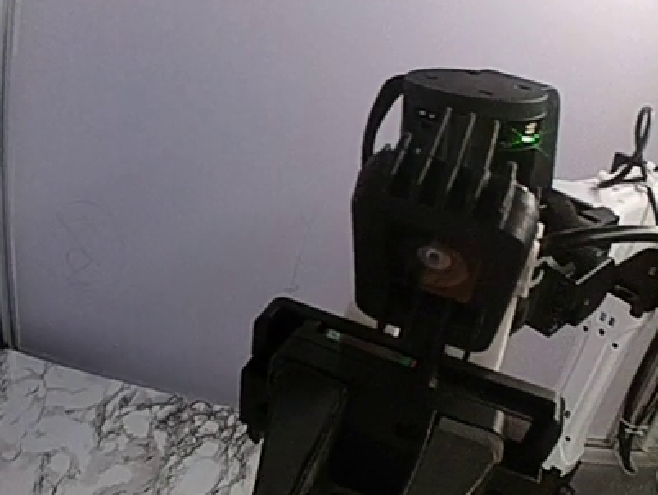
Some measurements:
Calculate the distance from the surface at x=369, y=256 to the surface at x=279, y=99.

around 564 mm

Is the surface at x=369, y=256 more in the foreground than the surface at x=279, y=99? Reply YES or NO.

YES

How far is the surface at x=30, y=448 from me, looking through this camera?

around 583 mm

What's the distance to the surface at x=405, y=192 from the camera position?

around 100 mm

